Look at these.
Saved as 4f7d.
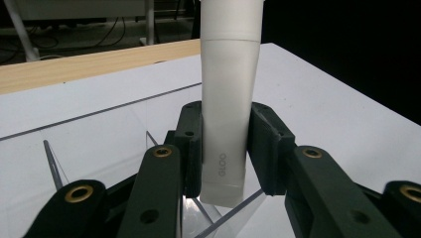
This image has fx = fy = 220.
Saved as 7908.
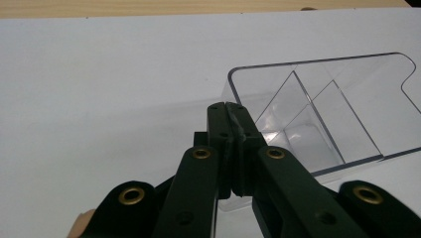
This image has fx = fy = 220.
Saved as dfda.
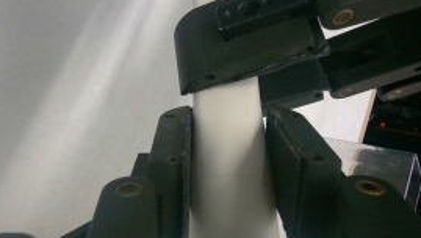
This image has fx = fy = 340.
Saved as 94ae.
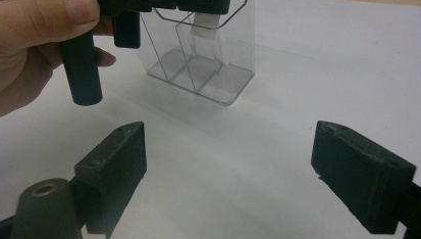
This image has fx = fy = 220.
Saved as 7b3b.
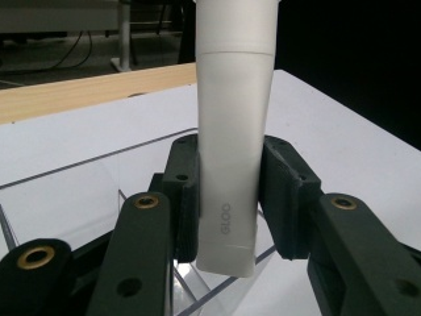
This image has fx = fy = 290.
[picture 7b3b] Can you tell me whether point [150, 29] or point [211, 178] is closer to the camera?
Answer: point [211, 178]
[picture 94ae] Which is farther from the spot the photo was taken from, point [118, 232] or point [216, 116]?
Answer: point [216, 116]
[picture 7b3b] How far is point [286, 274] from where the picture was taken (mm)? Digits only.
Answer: 199
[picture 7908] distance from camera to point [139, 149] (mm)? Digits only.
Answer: 188
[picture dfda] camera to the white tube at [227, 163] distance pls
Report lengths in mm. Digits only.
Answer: 82
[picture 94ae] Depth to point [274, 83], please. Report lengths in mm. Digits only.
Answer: 237
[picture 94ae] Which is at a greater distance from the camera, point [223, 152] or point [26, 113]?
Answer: point [26, 113]
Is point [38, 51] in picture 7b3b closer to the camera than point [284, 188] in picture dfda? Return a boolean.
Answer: False
